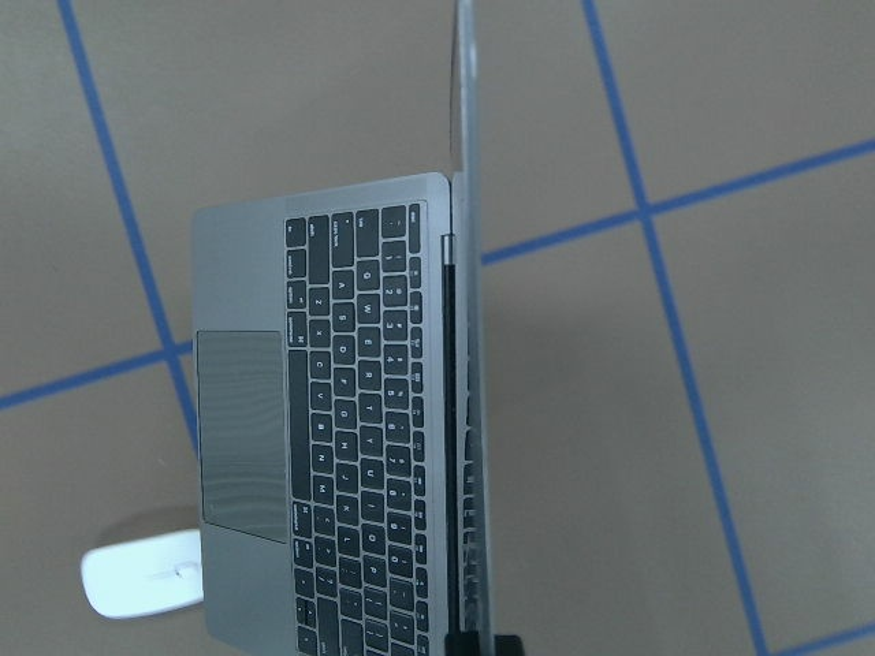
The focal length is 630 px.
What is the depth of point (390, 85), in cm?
50.2
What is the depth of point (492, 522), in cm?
51.6
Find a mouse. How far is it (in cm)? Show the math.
Position in the image: (144, 577)
Opposite edges: (137, 540), (152, 614)
Size in the image = √((152 - 137)² + (614 - 540)²) = 76 px
True size ≈ 6.0 cm
Depth = focal length · true size / size in the image = 630 · 6.0 / 76 = 49.7 cm
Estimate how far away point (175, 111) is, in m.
0.50
